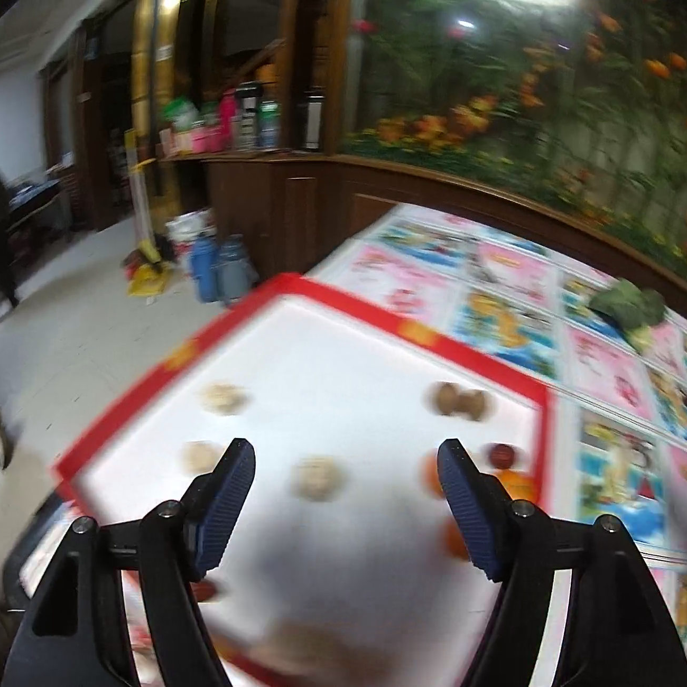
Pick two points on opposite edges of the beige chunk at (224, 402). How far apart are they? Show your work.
Real size ≈ 2.1 cm
Opposite edges: (224, 382), (224, 415)
Size in pixels = 415 - 382 = 33 px
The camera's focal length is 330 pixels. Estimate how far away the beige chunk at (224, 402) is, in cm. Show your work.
Depth = focal length * real size / size in pixels = 330 * 2.1 / 33 = 21.0 cm
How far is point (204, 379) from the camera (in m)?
0.221
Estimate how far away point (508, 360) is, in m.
0.284
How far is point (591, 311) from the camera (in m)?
0.379
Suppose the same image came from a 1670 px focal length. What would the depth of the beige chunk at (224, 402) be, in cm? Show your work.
Depth = focal length * real size / size in pixels = 1670 * 2.1 / 33 = 106.3 cm
